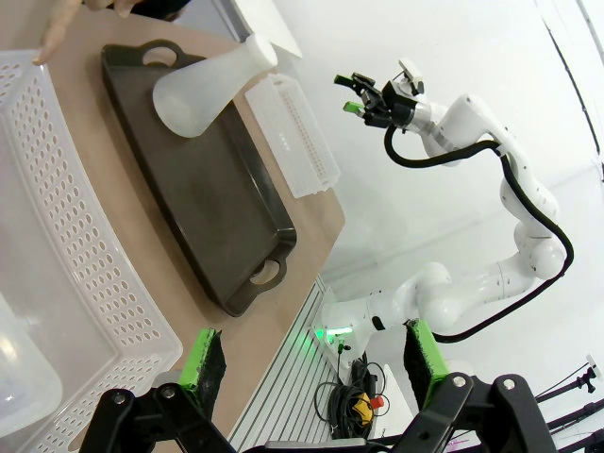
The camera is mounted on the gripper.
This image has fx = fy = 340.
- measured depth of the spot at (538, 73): 1194 mm
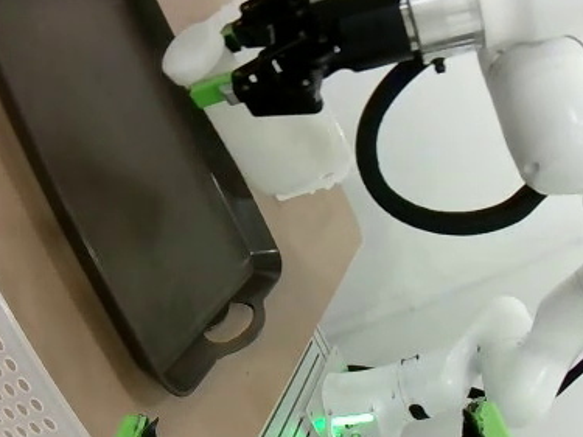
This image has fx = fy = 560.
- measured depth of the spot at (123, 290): 434 mm
